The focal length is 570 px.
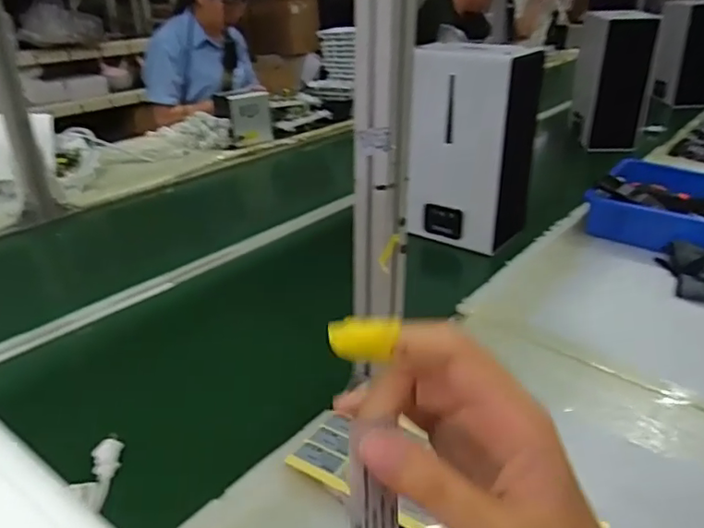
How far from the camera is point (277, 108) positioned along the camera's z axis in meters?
1.732

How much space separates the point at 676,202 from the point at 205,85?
149.0cm

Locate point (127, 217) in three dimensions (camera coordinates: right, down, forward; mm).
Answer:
(-546, -114, 1399)

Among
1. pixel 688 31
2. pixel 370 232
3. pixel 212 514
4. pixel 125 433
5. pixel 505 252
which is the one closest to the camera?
pixel 212 514

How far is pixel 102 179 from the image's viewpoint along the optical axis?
1.368 m

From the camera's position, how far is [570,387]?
0.711 m

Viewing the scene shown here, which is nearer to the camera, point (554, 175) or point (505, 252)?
point (505, 252)

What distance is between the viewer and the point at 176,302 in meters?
0.960

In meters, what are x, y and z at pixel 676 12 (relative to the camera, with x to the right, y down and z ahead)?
(1.177, -0.912, 2.081)

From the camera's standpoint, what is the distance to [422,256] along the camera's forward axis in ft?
3.638

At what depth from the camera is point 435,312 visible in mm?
1099

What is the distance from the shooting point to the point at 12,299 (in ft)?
4.307

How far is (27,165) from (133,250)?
1.144 feet

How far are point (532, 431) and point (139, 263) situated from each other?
1389 millimetres

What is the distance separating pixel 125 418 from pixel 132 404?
0.024 m

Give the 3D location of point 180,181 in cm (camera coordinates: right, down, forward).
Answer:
(-43.0, -20.7, 144.1)

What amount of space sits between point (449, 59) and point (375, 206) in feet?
1.588

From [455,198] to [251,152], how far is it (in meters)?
0.764

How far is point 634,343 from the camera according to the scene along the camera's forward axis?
98.3 centimetres

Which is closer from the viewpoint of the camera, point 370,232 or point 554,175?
point 370,232

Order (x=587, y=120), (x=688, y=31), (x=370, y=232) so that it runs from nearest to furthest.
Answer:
(x=370, y=232) < (x=587, y=120) < (x=688, y=31)

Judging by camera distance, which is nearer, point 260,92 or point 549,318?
point 549,318

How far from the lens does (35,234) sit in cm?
130.8
